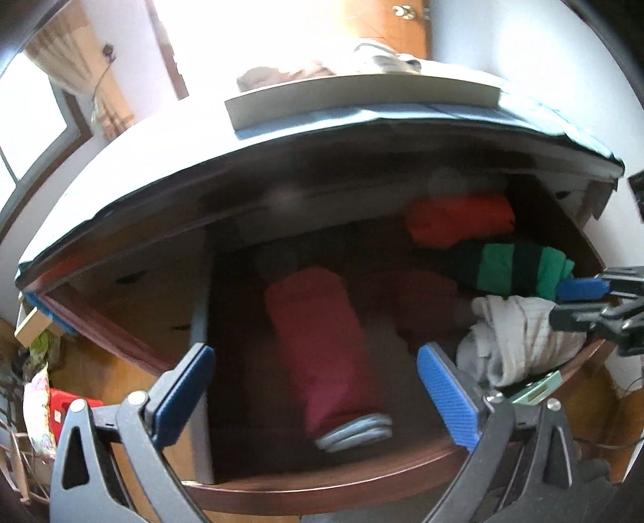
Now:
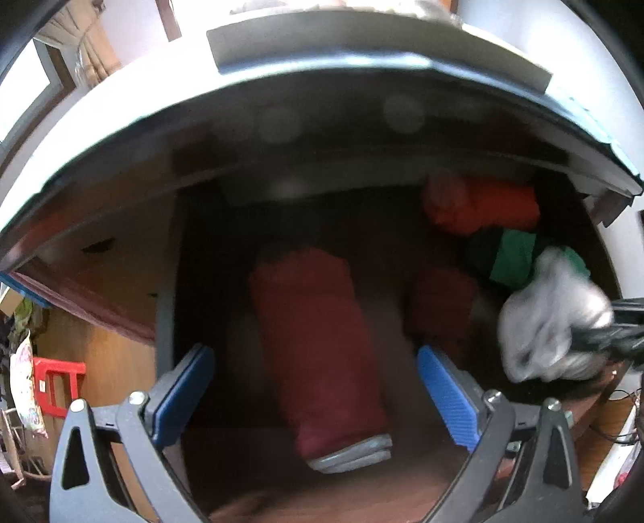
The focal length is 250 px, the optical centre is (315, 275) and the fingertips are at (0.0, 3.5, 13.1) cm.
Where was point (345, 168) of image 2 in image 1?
[337, 203]
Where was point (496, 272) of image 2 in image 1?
[479, 278]
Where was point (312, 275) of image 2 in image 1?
[317, 286]
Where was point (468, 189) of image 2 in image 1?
[443, 206]
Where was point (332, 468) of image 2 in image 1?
[336, 445]
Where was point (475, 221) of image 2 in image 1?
[452, 234]
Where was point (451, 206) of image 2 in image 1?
[429, 224]
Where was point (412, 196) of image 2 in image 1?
[396, 221]
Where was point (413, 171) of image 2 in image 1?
[395, 200]
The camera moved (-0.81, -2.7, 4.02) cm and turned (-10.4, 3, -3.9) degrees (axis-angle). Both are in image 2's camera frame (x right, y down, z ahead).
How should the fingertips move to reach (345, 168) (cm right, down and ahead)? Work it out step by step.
Same point in image 1: (337, 203)
Lens distortion: too large to triangulate
Estimated depth ~ 21.1 cm
Right of the camera ~ 2.8 cm
Down from the camera ~ -9.7 cm
Offset = (right, down, depth) - fingertips = (2.8, -9.7, 21.1) - (0.0, 3.5, 13.1) = (2.8, -13.2, 8.0) cm
Would closing now pinch that exact spot? no
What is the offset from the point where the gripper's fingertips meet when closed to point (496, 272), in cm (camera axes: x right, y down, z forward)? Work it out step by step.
Same point in image 1: (479, 278)
Lens distortion: too large to triangulate
Estimated depth ~ 19.6 cm
Right of the camera ~ 17.7 cm
Down from the camera ~ -0.2 cm
Offset = (right, down, depth) - fingertips = (17.7, -0.2, 19.6) - (0.0, 3.5, 13.1) = (17.7, -3.7, 6.5) cm
Would closing now pinch that exact spot? no
